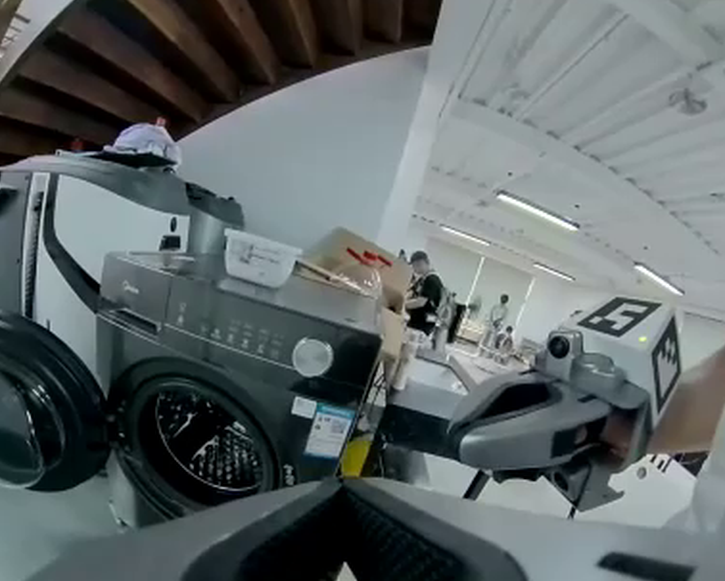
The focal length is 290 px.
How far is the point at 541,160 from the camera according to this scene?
2.72m

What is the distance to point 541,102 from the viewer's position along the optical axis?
78.89 inches

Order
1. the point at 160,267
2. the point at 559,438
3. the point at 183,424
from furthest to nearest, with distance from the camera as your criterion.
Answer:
1. the point at 183,424
2. the point at 160,267
3. the point at 559,438

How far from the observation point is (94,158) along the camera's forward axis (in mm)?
648

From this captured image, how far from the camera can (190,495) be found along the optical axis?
534 mm

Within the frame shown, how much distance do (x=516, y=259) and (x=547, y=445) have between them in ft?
20.68

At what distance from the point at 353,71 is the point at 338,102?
25.9 centimetres

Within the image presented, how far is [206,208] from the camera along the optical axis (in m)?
1.38

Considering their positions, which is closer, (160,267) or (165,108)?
(160,267)

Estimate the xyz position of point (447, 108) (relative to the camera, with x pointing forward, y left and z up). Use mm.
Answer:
(2282, -734, 1557)

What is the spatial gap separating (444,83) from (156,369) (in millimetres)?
2411

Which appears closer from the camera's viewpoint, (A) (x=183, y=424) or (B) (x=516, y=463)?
(B) (x=516, y=463)

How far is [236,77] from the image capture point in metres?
1.64

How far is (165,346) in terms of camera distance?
46.4cm

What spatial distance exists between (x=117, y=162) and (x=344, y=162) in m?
1.42

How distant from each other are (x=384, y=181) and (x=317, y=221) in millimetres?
526

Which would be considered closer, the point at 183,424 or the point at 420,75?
the point at 183,424

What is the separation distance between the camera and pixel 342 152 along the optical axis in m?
1.89

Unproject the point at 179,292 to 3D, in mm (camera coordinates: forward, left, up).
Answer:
(460, 325, 4)

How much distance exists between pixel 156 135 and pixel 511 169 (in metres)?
3.71

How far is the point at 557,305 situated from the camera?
5697mm

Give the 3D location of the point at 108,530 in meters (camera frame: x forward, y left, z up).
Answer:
(0.518, 0.792, -0.732)

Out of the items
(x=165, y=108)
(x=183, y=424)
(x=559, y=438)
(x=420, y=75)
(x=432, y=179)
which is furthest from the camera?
(x=432, y=179)
